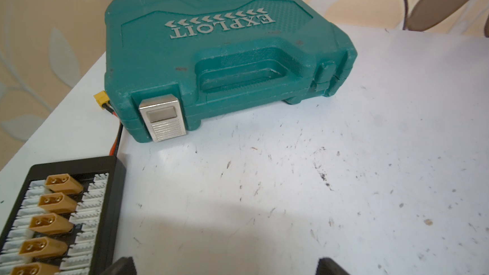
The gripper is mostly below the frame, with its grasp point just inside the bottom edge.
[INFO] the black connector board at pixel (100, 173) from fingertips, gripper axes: Left: 10.1 cm; up: 1.2 cm; forward: 6.9 cm
